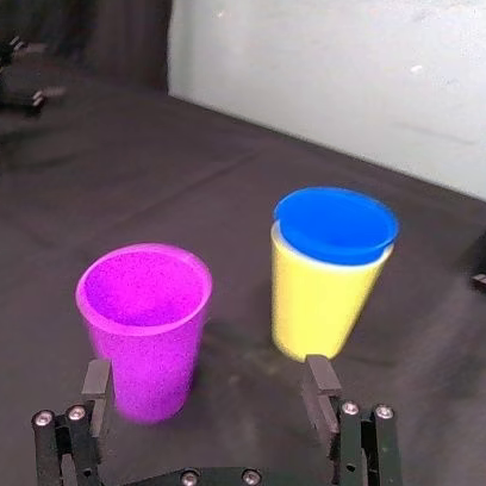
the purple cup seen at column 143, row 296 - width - 0.057 m
